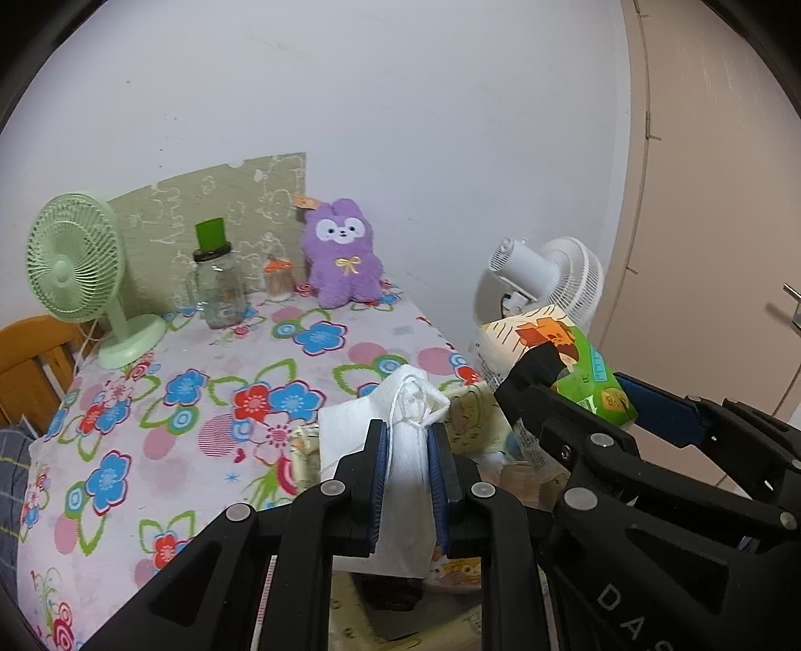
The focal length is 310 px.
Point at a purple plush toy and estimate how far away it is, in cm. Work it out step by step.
Pixel: (338, 236)
Edge pixels: (309, 260), (372, 246)
Size in pixels = sqrt((372 - 309)^2 + (260 - 246)^2) = 65 px
Actual size ≈ 11.8 cm
Depth = focal length * actual size / size in pixels = 310 * 11.8 / 65 = 56.3 cm
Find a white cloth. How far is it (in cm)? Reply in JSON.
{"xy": [407, 401], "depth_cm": 12.2}
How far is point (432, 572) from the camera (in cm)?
16.9
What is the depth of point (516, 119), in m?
0.587
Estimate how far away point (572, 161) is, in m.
0.707
